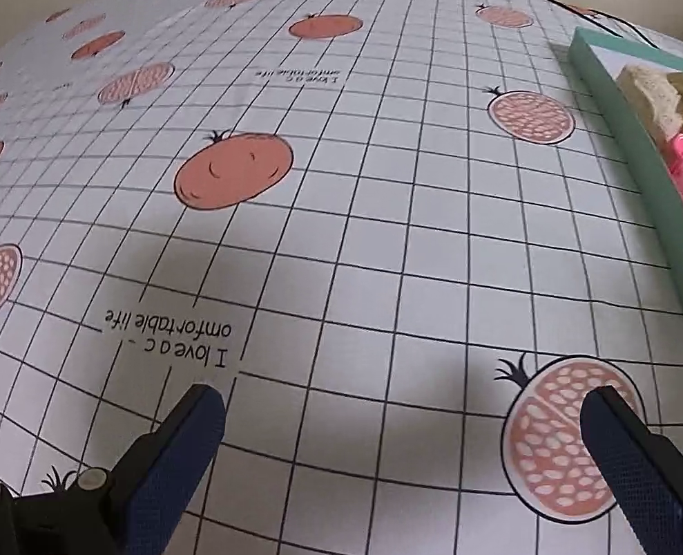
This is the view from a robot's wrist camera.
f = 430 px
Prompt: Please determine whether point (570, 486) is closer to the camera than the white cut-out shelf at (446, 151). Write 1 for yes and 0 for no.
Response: I don't see any white cut-out shelf in this image.

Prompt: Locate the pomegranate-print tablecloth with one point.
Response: (332, 220)

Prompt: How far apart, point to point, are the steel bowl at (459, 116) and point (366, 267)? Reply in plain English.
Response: I don't see the steel bowl anywhere in the frame.

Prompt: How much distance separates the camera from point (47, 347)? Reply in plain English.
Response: The camera is 0.168 m from point (47, 347).

